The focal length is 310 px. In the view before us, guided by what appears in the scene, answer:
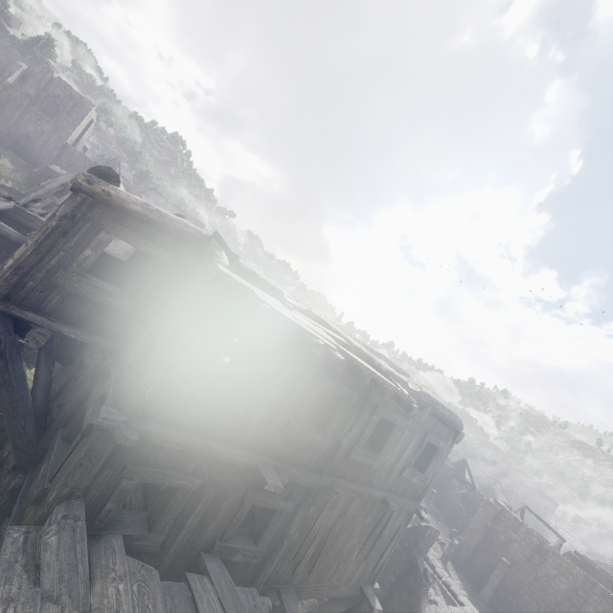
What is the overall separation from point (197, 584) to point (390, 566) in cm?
1289

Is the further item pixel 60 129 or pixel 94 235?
pixel 60 129

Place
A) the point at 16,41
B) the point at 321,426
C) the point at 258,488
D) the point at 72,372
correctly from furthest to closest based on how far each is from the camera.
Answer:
the point at 16,41 → the point at 72,372 → the point at 321,426 → the point at 258,488

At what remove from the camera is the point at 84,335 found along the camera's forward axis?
5.90 m

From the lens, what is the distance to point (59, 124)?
1540 inches

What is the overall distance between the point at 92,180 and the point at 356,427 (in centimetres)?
744

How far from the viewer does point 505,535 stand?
2659cm

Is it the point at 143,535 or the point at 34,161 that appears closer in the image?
the point at 143,535

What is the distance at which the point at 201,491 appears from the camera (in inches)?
221

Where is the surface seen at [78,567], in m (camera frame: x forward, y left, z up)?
(3.87, 2.88, -3.29)

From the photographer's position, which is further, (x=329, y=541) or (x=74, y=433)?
(x=329, y=541)

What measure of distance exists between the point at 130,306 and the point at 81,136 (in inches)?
2095

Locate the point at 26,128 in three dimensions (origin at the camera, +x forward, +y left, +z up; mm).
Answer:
(37719, 34477, 21865)

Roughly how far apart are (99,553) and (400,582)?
14.4 metres

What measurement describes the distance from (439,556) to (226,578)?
30.8 m

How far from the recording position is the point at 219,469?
5.70m

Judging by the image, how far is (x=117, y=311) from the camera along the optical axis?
247 inches

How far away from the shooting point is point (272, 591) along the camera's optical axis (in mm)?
7008

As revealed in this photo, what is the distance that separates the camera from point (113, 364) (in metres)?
5.88

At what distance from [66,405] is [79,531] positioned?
2940mm

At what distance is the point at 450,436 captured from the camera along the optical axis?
945 centimetres

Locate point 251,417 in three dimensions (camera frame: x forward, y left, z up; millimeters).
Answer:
(5785, 1040, -2088)

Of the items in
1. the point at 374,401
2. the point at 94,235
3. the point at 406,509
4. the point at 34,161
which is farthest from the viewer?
the point at 34,161
